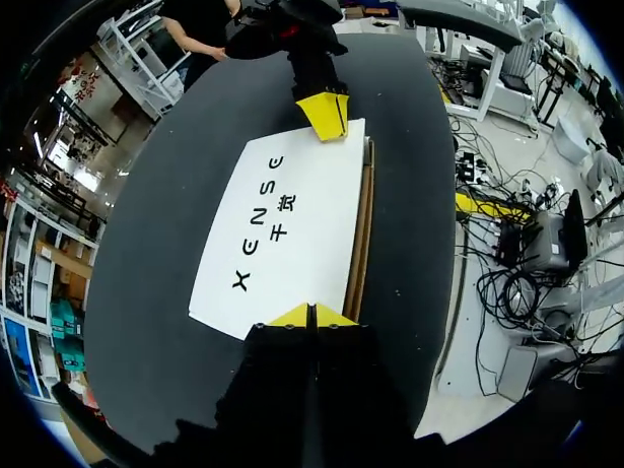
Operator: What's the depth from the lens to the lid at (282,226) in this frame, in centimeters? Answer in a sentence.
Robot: From the viewpoint of this photo, the lid at (282,226) is 14.8cm away.
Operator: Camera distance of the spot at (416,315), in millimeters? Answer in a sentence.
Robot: Seen from the camera, the spot at (416,315) lies at a depth of 158mm.
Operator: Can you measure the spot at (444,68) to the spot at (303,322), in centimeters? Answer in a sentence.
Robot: The segment joining the spot at (444,68) and the spot at (303,322) has a length of 208.9cm.
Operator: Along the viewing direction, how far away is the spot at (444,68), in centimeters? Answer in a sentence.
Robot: The range from the camera to the spot at (444,68) is 113.0cm.
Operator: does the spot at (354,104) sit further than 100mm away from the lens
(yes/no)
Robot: Yes.
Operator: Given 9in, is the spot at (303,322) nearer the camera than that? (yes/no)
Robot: Yes.
